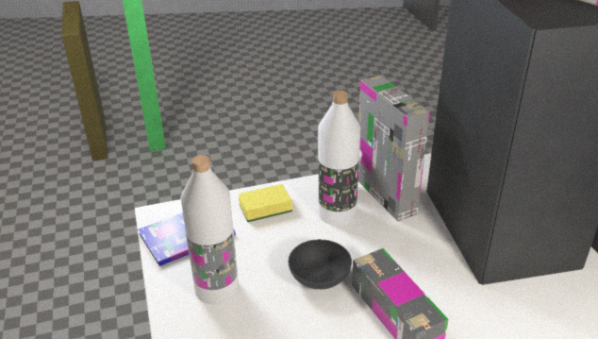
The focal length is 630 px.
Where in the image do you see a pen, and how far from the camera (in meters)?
[589, 0], 1.027 meters

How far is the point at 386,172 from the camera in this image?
4.620 feet

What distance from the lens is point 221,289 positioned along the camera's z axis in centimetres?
121.4

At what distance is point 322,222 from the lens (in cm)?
142.8

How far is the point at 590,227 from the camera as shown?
122.2cm

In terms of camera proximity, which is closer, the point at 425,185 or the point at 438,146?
the point at 438,146

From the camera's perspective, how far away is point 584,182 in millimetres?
1149

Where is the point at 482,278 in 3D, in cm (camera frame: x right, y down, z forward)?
(36.7, 21.7, 125.5)

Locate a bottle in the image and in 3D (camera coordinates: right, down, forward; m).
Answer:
[209, 234], at (-0.158, 0.116, 1.130)

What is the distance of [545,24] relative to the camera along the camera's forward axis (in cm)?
96.4

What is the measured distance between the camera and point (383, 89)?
1.363m

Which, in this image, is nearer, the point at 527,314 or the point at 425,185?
the point at 527,314

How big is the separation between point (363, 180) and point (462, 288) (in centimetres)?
37.9

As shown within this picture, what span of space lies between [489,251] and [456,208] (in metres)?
0.153

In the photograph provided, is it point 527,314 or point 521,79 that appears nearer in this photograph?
point 521,79

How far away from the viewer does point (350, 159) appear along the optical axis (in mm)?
1319

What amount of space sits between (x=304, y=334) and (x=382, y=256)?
21.3cm

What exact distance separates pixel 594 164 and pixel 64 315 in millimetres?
1975

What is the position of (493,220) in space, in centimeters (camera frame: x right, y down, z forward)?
(36.3, 9.5, 116.7)

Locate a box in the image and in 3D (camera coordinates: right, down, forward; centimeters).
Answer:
(399, 303), at (18.1, 24.0, 113.1)
